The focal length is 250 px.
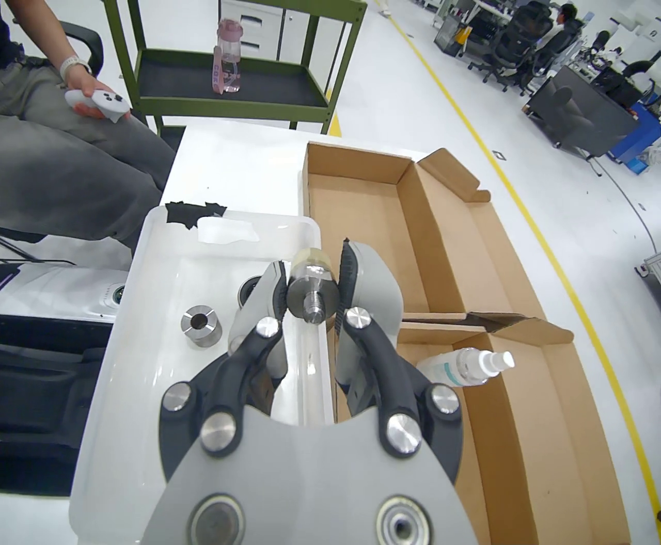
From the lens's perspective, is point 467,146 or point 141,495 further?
point 467,146

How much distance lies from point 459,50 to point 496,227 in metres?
4.409

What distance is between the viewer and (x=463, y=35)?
3.121 meters

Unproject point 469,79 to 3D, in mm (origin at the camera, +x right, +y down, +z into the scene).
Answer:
(1913, -2378, 2990)

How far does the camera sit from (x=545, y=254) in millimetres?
1535

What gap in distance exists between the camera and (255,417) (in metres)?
0.061

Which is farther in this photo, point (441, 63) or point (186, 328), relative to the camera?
point (441, 63)

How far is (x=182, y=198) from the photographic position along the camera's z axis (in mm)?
408

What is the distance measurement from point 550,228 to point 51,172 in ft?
8.350

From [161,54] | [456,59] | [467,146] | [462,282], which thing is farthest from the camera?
[456,59]

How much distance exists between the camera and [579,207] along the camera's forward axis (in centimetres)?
204.8

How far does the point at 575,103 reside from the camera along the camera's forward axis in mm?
2332

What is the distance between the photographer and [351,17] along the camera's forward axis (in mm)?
627

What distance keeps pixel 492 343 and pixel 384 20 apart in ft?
15.878

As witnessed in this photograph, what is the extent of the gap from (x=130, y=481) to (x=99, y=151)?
1.822ft

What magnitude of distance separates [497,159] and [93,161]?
2.601 metres

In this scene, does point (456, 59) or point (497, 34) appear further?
point (456, 59)

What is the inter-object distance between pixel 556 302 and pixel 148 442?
1.901 m

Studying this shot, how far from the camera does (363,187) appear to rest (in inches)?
19.84

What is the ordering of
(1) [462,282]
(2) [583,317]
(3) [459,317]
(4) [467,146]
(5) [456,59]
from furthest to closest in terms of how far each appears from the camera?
(5) [456,59] → (4) [467,146] → (2) [583,317] → (1) [462,282] → (3) [459,317]

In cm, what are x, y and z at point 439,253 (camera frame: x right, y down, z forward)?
(18.9, -1.5, 39.1)

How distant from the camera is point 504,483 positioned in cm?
26.1

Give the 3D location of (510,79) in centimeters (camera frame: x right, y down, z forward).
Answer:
(276.1, -267.2, 329.3)
